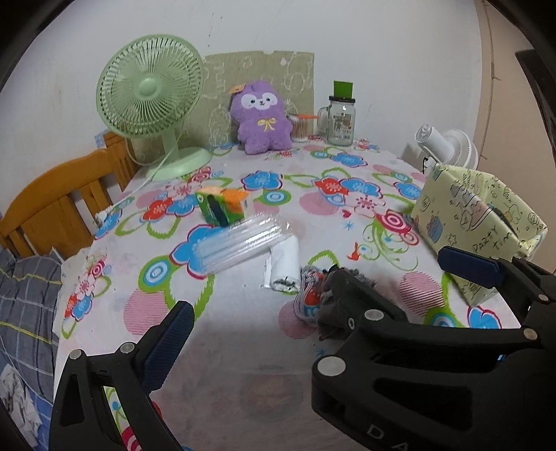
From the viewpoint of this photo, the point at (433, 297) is 18.0 cm away.
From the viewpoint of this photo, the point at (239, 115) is 45.4 cm away.
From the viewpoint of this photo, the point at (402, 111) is 63.0 cm away.
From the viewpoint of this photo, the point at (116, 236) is 27.1 cm away.
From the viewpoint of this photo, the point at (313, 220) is 28.1 cm away.
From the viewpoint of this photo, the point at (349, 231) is 26.2 cm away.
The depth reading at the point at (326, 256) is 23.1 cm.
